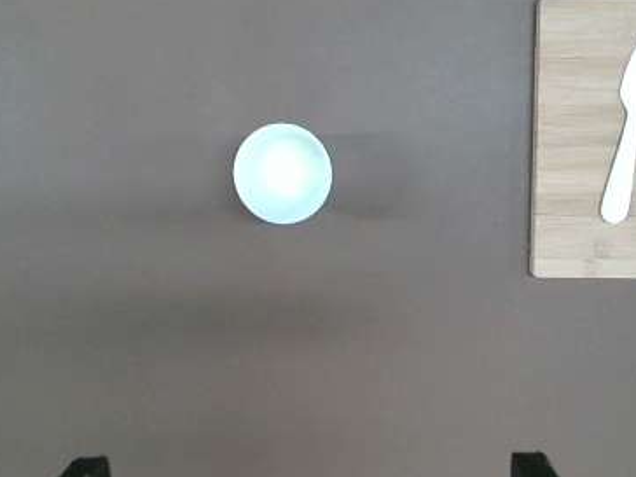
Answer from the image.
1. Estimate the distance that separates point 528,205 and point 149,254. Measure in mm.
Somewhere around 340 mm.
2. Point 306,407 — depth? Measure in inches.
Estimated at 24.7 in.
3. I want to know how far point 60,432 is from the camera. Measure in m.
That's 0.656 m.
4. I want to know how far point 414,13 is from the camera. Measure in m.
About 0.564 m.
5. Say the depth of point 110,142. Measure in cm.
Maybe 60.9 cm.
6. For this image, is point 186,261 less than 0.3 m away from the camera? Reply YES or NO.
NO
